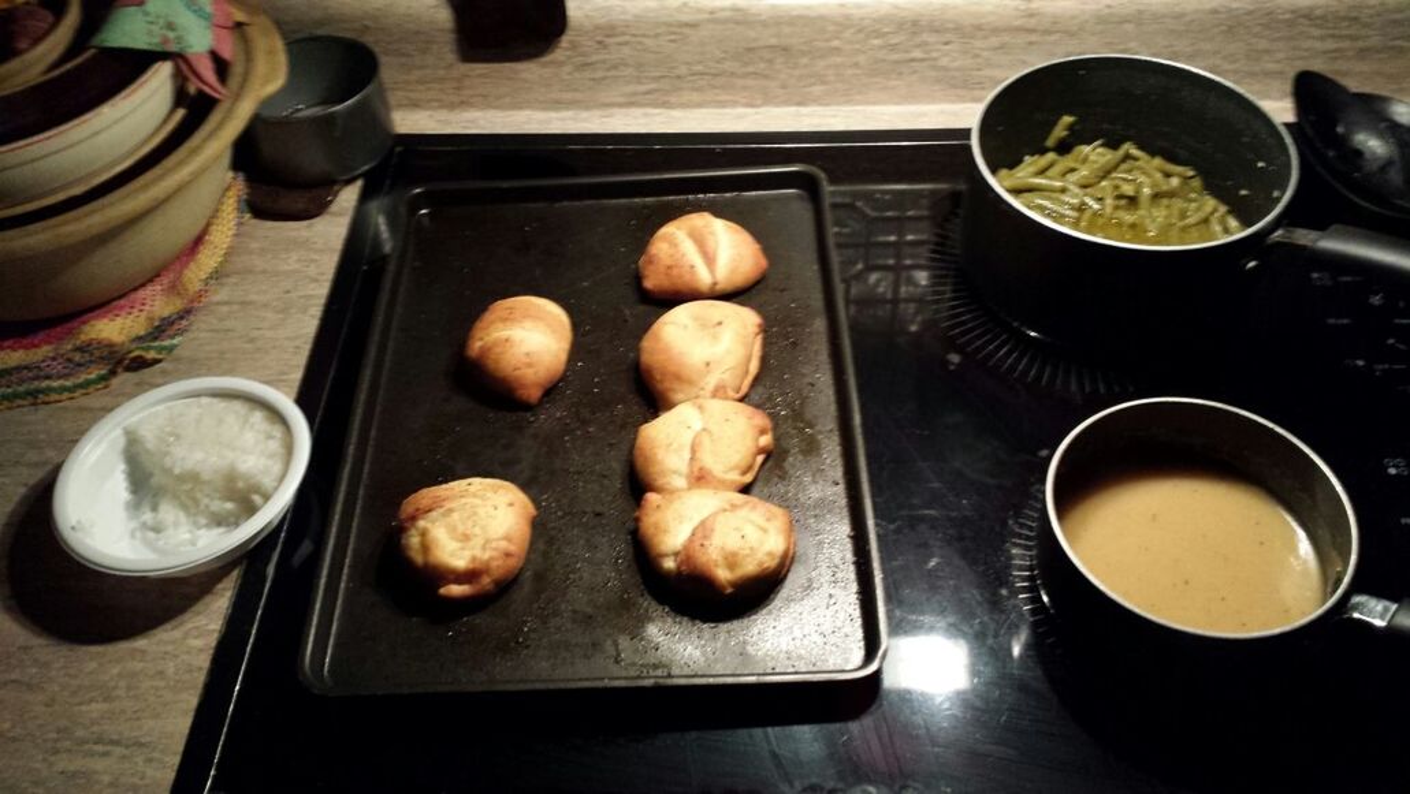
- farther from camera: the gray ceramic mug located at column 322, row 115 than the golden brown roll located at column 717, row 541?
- yes
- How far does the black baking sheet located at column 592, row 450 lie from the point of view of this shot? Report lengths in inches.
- 26.3 in
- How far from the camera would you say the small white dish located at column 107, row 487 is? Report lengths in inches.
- 25.0 in
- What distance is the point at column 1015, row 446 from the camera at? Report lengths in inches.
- 26.7 in
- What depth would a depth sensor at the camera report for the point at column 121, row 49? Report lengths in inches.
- 26.0 in
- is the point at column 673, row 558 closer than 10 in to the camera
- no
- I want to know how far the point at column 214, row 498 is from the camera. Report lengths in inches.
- 24.8 in
